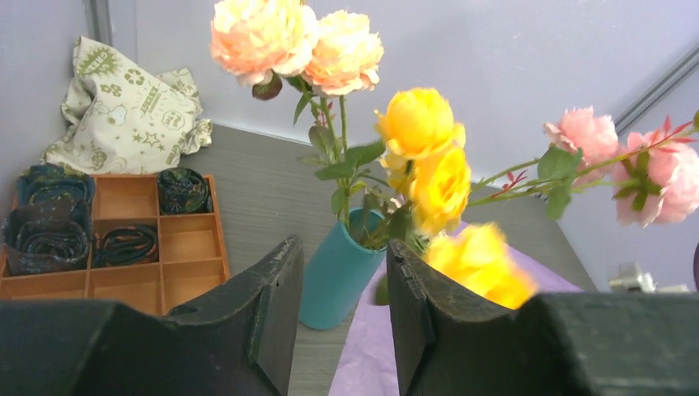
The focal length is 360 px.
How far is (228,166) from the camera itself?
723 mm

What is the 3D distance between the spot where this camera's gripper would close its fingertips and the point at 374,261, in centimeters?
29.6

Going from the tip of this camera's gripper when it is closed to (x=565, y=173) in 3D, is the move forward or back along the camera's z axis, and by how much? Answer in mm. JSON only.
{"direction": "forward", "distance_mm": 153}

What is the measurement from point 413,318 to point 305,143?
80.7 cm

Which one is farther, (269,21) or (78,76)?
(78,76)

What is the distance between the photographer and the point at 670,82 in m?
0.833

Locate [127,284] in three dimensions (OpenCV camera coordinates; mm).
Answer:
(-309, 117, 492)

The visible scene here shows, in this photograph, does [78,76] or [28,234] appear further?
[78,76]

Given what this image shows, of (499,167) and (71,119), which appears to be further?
(499,167)

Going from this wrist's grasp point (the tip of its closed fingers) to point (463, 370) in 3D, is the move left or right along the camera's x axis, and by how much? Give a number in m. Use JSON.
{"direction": "right", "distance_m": 0.021}

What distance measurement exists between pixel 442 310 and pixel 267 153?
0.759 metres

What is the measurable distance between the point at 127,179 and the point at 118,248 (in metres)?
0.149

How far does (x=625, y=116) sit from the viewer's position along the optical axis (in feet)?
2.985

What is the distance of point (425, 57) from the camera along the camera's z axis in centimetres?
75.4

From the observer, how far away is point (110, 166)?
1.852ft

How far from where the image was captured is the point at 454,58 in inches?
30.04

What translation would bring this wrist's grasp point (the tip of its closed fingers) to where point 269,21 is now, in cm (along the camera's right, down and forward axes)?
(-4.8, -13.2, 7.7)

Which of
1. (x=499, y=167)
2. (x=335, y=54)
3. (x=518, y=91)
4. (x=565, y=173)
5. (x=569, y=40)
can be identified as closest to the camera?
(x=335, y=54)

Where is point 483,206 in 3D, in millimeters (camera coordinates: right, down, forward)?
(362, 17, 958)

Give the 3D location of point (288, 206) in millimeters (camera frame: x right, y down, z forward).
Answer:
(-121, 12, 709)

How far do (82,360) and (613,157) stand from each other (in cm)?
36.0

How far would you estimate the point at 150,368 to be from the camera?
0.134 feet

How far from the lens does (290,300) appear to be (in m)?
0.113

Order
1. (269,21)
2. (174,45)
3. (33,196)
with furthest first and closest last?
1. (174,45)
2. (33,196)
3. (269,21)

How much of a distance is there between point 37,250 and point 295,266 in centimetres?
48.2

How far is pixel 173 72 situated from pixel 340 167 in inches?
21.94

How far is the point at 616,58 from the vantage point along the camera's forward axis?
798mm
